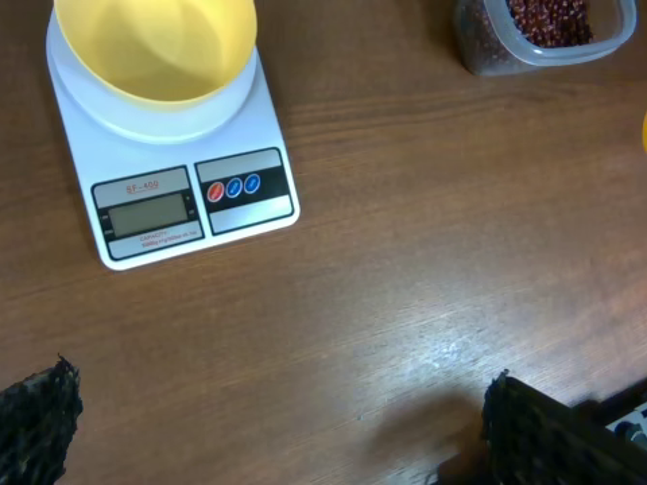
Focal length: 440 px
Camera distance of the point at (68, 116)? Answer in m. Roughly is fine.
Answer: It's roughly 0.29m from the lens.
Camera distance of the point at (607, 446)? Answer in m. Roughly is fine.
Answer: It's roughly 0.07m from the lens.
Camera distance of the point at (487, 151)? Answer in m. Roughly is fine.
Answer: It's roughly 0.45m from the lens.
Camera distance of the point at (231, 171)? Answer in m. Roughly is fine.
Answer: It's roughly 0.33m from the lens.
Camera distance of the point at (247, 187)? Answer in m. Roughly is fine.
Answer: It's roughly 0.33m from the lens.
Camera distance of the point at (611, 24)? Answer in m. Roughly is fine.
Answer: It's roughly 0.44m from the lens.
